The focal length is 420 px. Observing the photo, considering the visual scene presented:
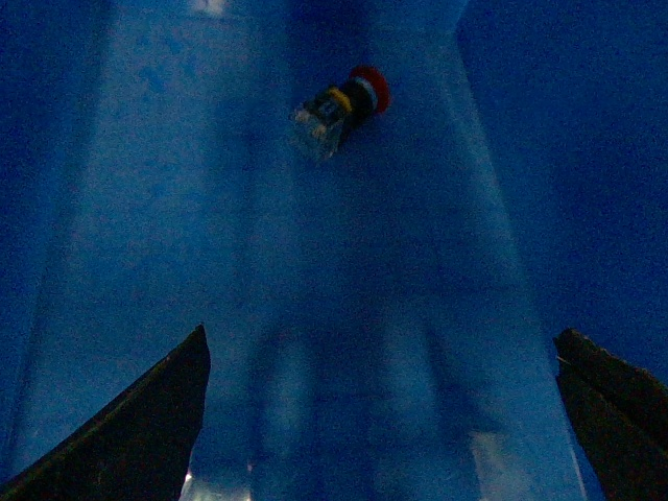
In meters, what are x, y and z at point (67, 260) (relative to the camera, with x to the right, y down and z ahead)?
(-0.164, 0.001, 0.249)

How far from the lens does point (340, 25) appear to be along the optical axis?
36.0cm

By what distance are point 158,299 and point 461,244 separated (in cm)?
19.9

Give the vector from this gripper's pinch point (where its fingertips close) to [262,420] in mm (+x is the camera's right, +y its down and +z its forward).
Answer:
(-52, 65, 127)

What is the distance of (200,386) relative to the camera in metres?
0.097

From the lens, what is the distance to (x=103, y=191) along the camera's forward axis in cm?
27.3

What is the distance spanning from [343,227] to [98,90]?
0.205 metres

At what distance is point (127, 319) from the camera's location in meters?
0.241

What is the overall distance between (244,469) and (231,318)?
82mm

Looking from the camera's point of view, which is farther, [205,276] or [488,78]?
[488,78]

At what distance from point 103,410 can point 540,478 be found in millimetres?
241

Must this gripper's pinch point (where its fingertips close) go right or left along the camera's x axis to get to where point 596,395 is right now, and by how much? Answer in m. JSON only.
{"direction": "right", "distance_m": 0.043}

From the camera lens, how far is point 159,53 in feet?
1.070

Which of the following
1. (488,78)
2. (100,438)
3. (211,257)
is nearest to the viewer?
(100,438)

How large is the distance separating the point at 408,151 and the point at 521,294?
0.432 ft

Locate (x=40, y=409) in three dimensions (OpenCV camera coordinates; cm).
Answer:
(-15.5, 7.8, 21.5)

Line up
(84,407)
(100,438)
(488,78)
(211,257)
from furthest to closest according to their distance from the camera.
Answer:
1. (488,78)
2. (211,257)
3. (84,407)
4. (100,438)

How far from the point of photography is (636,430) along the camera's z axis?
0.253ft

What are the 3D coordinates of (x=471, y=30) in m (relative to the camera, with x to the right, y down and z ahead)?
(0.108, -0.194, 0.355)

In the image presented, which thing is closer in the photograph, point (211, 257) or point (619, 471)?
point (619, 471)

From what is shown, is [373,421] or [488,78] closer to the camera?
[373,421]

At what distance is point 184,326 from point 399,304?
130 millimetres

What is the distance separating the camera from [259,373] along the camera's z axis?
0.237 meters

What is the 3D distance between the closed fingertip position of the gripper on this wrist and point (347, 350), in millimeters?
153

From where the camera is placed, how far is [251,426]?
0.738 ft

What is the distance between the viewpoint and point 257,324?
0.819 ft

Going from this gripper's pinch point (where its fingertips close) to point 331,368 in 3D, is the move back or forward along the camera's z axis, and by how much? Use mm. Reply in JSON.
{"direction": "forward", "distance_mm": 143}
